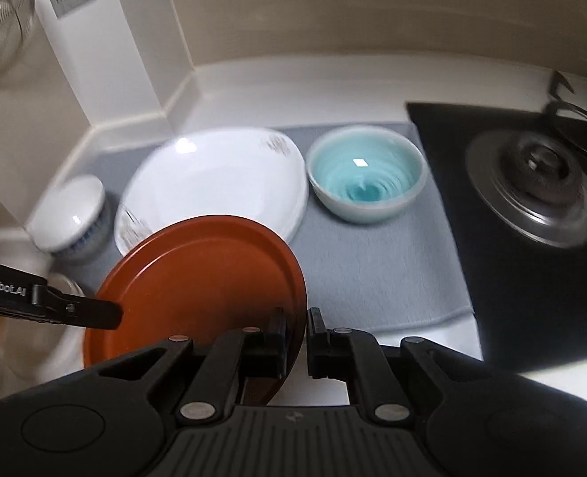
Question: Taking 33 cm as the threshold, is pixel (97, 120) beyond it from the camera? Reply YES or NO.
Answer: YES

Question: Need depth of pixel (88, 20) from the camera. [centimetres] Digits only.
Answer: 31.1

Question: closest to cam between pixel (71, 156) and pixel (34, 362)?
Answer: pixel (34, 362)

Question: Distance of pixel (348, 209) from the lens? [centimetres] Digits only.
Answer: 29.9

